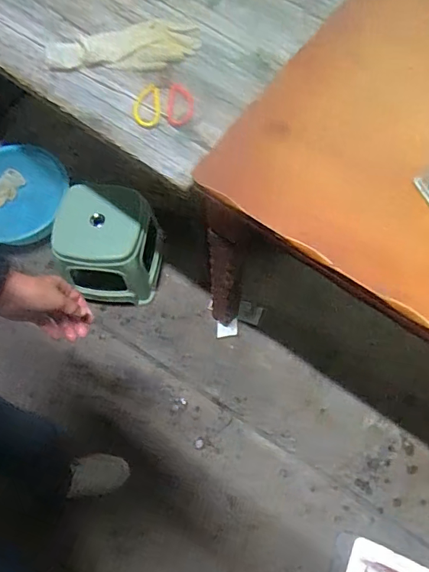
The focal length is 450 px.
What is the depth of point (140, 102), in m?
0.858
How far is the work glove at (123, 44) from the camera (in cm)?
92.4
